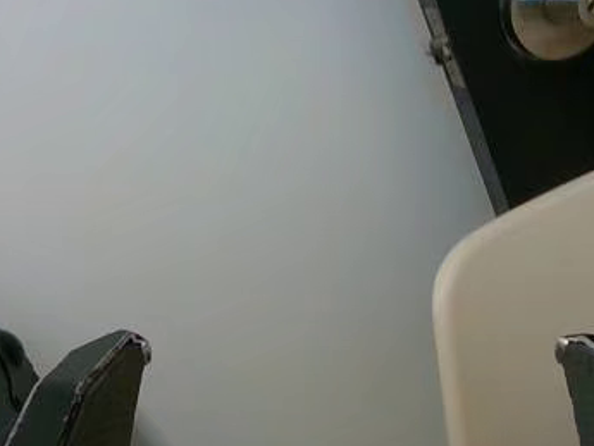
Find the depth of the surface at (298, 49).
Approx. 52.9 cm

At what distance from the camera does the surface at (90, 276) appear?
Approx. 56.5 cm

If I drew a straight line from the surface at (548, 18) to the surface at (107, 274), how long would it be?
Approx. 37.5 cm

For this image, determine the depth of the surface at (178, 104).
Approx. 53.3 cm

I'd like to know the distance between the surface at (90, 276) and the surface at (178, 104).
Approx. 15.7 cm

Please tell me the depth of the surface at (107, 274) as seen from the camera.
Approx. 56.7 cm

